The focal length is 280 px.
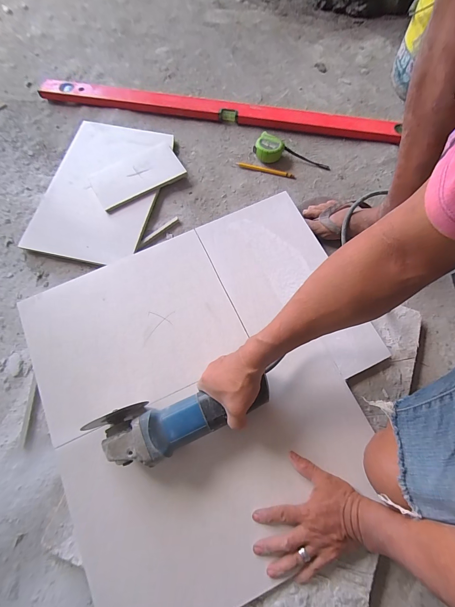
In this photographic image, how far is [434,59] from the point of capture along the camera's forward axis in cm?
33.3

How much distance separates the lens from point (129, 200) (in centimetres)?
62.9

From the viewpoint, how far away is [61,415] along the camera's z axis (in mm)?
465

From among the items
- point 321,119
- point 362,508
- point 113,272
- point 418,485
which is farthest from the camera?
point 321,119

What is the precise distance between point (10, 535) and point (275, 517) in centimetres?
42.7

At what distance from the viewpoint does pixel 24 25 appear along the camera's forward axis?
86.1 centimetres

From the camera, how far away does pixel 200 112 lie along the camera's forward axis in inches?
27.88

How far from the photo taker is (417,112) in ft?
1.25

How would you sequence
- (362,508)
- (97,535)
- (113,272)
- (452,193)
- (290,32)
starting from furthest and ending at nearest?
(290,32), (113,272), (97,535), (362,508), (452,193)

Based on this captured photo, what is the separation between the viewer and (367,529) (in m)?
0.35

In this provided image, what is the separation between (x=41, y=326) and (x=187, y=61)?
31.16 inches

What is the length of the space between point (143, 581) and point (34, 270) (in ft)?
1.94

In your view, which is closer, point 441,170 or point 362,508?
point 441,170

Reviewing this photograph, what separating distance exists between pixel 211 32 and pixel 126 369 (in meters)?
0.97

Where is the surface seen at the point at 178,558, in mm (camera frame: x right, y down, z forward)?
(-72, 379, 397)

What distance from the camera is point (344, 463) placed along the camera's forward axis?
1.399ft

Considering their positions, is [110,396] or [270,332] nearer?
[270,332]

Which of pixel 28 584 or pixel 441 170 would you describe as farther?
pixel 28 584

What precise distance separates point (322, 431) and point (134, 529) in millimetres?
332

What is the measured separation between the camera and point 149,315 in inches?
20.63

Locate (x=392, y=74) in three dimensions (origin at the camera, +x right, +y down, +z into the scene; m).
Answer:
(0.441, -0.611, 0.752)

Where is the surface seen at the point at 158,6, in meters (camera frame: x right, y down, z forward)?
(-0.207, -0.887, 0.873)

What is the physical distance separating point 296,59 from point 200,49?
0.879 ft
